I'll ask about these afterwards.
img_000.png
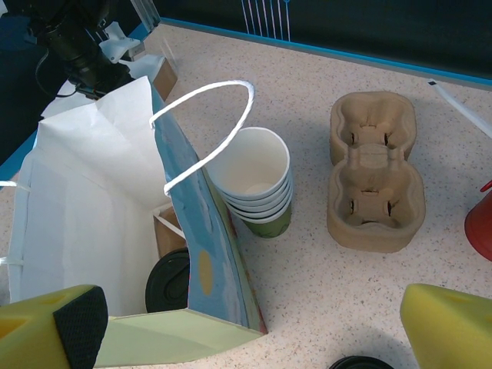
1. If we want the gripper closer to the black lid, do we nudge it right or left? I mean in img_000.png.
Left.
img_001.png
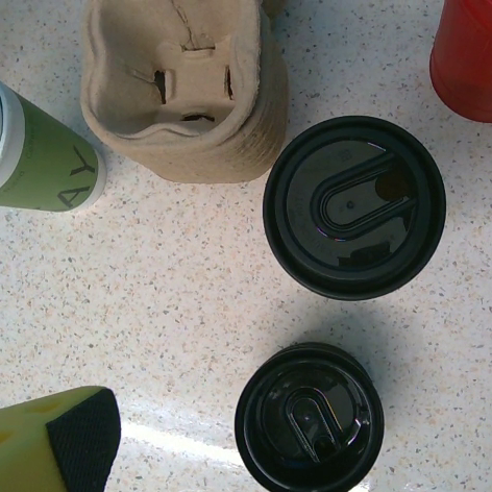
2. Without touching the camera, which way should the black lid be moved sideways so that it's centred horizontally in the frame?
Left.
